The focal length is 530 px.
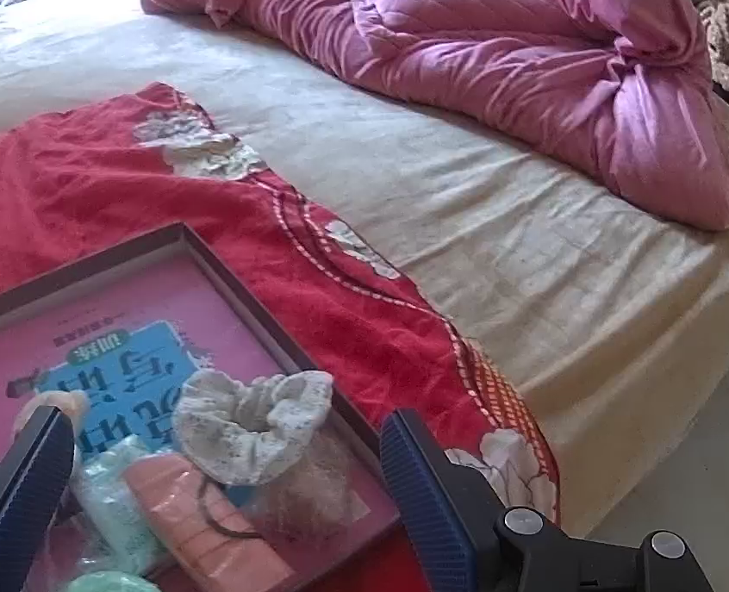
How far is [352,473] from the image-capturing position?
0.304 metres

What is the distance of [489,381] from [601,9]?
1.838 feet

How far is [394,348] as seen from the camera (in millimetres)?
376

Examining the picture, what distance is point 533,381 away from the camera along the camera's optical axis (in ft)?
1.230

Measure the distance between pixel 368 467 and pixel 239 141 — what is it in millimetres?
439

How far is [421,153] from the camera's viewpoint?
1.971 ft

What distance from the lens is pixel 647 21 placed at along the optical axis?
0.557m

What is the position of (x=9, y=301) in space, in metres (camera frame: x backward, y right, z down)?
(-0.355, -0.279, 0.006)

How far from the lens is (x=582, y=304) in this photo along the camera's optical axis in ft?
1.444

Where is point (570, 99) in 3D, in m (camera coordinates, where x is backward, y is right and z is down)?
(-0.620, 0.278, -0.242)

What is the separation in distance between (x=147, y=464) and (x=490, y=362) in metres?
0.242

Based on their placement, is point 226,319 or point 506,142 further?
point 506,142

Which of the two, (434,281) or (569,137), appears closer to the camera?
(434,281)

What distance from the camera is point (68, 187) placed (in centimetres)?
48.9

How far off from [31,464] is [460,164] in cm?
56.5

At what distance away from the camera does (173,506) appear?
237 mm

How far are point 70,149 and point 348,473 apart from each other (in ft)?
1.684

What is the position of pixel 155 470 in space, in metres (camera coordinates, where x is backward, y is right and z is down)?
(-0.247, -0.103, 0.091)

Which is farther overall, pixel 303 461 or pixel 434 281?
pixel 434 281

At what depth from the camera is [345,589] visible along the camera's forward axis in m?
0.258

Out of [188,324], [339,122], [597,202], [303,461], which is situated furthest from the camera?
[339,122]

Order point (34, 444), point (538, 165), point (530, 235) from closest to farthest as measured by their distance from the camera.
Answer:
point (34, 444) → point (530, 235) → point (538, 165)

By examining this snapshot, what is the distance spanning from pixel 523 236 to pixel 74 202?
17.73 inches
